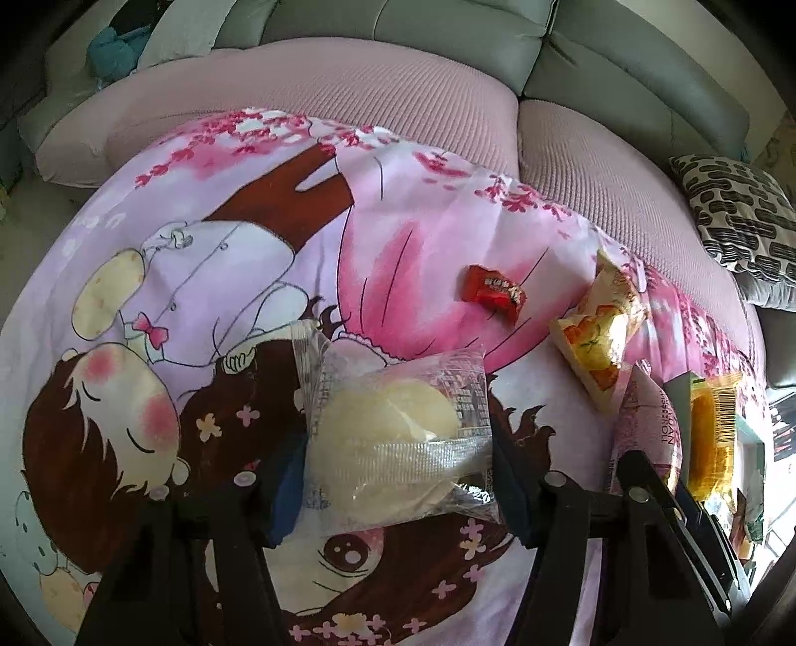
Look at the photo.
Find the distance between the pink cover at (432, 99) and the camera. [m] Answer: 0.330
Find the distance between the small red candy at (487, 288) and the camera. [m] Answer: 0.168
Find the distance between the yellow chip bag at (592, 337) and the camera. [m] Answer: 0.147
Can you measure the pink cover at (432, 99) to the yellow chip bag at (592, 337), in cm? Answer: 39.2
